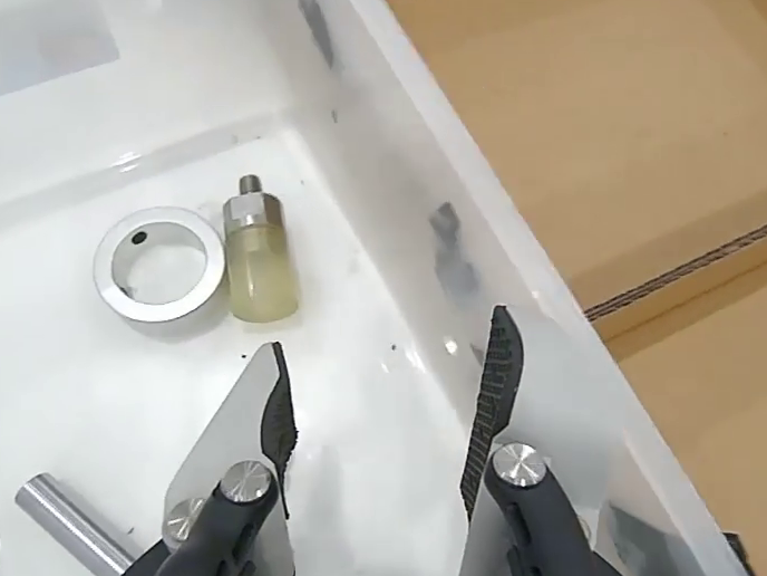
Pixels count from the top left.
1. If the photo were rotated 360 degrees, which side would the plug end up on, right or left?
left
2. Which way should the plug be pushed to move it toward the middle of the photo, right or left?
right
